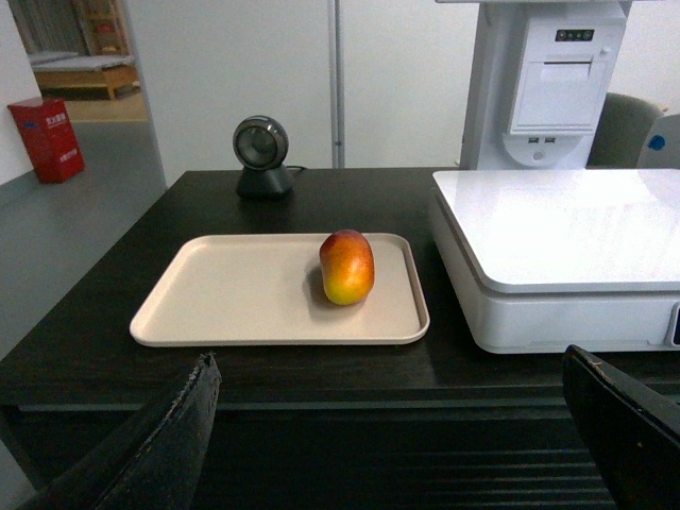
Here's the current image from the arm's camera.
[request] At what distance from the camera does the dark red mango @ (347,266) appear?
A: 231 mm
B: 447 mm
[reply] B: 447 mm
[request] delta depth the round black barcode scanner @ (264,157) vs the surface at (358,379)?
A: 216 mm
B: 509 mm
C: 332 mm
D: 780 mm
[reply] C: 332 mm
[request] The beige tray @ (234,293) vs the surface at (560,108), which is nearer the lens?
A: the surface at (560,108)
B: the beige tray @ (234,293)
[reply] B: the beige tray @ (234,293)
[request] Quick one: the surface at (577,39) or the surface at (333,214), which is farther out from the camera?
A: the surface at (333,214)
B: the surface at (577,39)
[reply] A: the surface at (333,214)
